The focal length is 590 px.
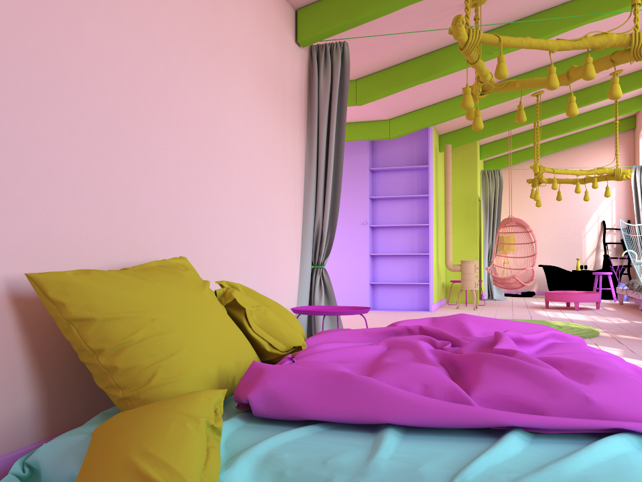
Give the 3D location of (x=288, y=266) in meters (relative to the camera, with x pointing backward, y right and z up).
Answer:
(-4.84, -0.26, -0.21)

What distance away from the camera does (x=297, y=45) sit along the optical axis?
5.13m

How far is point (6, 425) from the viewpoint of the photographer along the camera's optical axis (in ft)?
6.99

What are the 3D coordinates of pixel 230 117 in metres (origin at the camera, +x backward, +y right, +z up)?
(-3.87, -0.59, 0.80)

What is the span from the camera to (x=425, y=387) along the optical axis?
203 centimetres

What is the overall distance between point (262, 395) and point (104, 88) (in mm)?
1565

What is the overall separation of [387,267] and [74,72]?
25.5 feet

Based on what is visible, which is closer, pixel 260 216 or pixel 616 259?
pixel 260 216

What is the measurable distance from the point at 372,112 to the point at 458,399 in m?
6.92

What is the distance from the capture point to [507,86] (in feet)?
18.1

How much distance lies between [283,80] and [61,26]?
2.51 meters

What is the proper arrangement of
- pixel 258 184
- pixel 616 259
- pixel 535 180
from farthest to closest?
pixel 616 259, pixel 535 180, pixel 258 184

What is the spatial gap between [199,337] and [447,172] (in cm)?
846

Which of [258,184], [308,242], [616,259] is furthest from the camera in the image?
[616,259]

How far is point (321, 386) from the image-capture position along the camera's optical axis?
2041 mm

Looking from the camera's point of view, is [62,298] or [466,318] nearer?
[62,298]

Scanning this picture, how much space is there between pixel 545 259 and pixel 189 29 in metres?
12.4

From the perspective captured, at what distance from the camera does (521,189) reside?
14.3m

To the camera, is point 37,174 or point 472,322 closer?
point 37,174

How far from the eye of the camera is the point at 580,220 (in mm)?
13819

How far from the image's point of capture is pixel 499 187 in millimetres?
12631

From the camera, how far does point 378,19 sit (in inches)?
221

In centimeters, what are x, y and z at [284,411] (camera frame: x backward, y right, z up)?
(-204, -13, -58)
